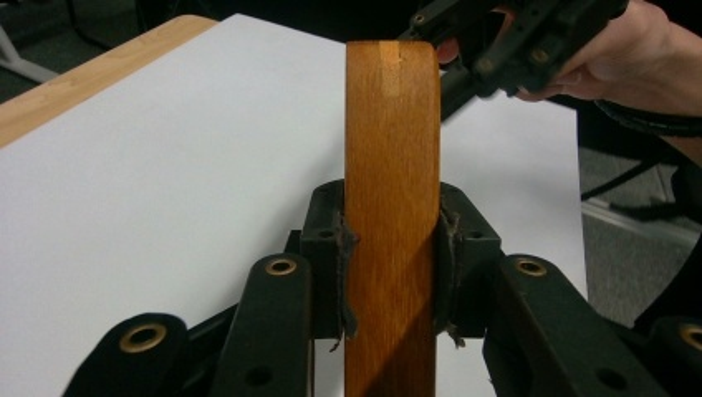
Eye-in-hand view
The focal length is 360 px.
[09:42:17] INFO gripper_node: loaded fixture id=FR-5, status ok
**Question:** Depth estimate for the spot at pixel column 677, row 53, please. [inches] Format: JSON
**Answer:** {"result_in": 8.4}

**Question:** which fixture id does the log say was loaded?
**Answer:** the log says fixture FR-5 was loaded.

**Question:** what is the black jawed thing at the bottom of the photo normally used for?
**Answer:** it's used for gripping and holding things.

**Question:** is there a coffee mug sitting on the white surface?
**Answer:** no, there isn't one

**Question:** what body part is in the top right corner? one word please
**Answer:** hand

